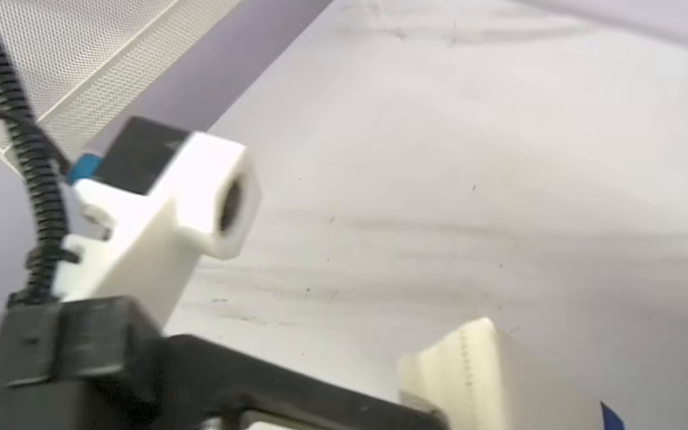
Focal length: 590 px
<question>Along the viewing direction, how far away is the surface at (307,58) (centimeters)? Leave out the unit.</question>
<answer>67.3</answer>
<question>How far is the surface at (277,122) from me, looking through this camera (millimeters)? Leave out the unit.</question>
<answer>627</answer>
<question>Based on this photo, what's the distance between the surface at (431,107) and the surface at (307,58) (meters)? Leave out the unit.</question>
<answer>0.170</answer>
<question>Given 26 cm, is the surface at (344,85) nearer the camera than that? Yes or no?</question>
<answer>No</answer>
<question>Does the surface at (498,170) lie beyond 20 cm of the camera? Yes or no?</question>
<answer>Yes</answer>
